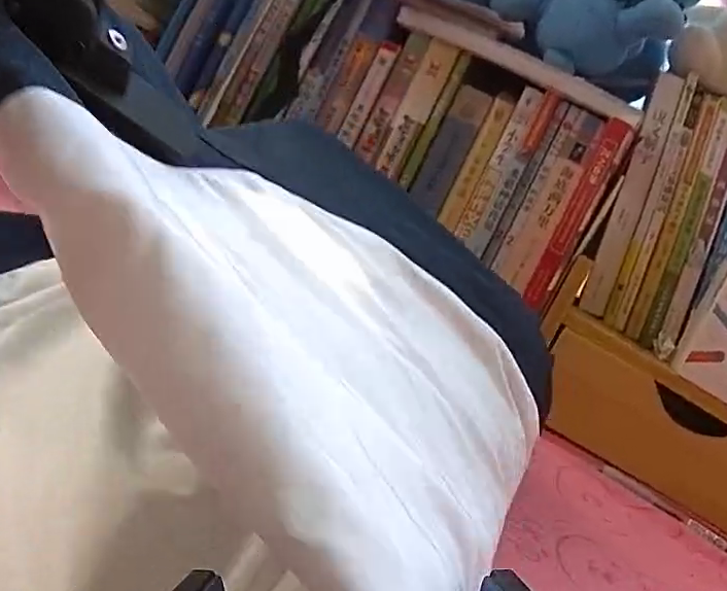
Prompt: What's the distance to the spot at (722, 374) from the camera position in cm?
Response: 50.8

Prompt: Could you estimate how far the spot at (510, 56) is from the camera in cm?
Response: 56.0

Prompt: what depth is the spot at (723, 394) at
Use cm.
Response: 50.8

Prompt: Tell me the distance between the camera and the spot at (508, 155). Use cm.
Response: 57.8

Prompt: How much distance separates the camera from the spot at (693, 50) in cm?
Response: 56.8

